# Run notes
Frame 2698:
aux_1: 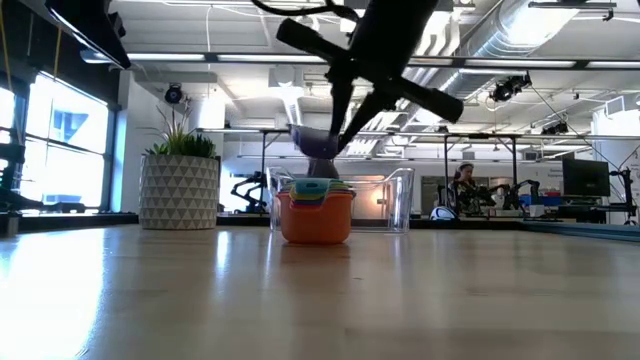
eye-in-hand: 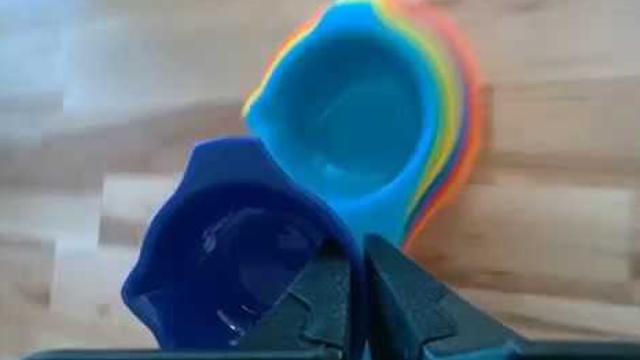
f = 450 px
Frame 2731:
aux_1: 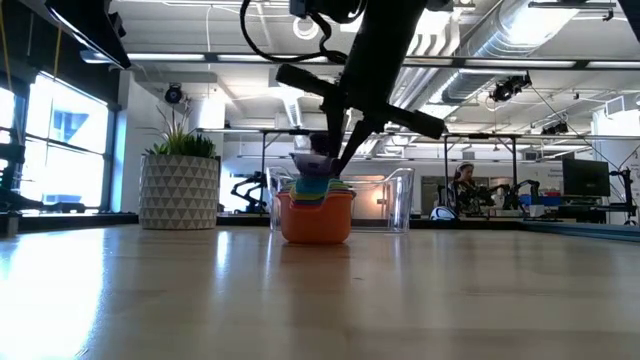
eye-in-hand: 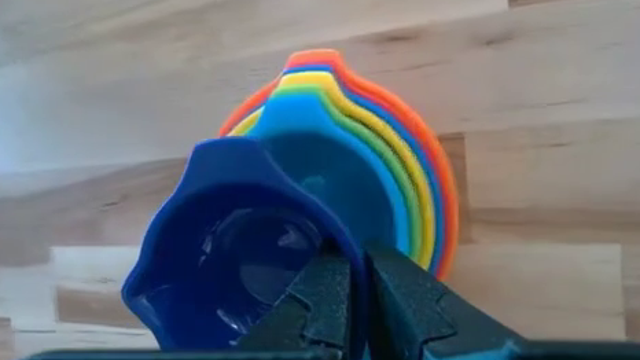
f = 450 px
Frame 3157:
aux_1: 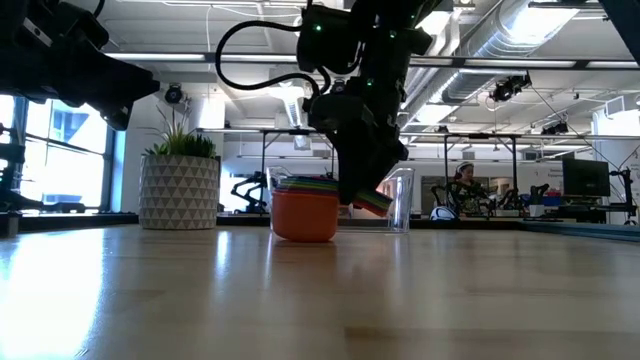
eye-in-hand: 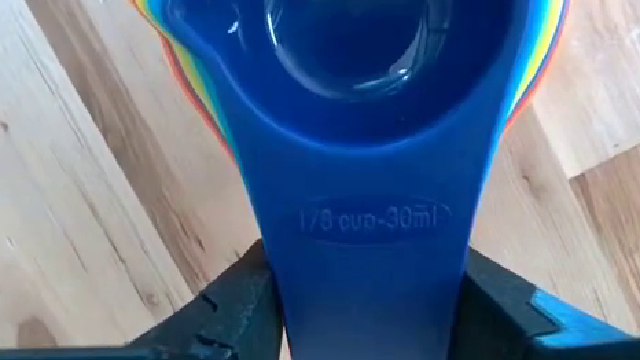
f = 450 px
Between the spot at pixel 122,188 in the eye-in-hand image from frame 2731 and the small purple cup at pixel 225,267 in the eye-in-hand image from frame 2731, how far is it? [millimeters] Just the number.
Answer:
143
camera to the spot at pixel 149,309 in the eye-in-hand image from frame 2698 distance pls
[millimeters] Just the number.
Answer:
107
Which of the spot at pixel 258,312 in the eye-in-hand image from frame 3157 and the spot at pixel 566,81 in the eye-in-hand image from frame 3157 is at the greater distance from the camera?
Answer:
spot at pixel 566,81 in the eye-in-hand image from frame 3157
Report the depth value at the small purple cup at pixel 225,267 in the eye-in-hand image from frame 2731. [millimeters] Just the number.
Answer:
118
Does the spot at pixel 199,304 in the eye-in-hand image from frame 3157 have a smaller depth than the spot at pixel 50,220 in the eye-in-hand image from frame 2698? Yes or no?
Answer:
yes
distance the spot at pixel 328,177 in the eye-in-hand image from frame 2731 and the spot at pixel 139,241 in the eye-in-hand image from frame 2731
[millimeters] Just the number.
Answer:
152
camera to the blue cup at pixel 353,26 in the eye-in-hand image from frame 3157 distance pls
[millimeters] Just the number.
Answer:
81
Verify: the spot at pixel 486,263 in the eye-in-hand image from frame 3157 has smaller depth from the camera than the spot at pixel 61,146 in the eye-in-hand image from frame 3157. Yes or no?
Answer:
yes
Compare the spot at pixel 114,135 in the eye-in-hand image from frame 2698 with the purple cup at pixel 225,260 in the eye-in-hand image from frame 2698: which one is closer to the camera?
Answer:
purple cup at pixel 225,260 in the eye-in-hand image from frame 2698
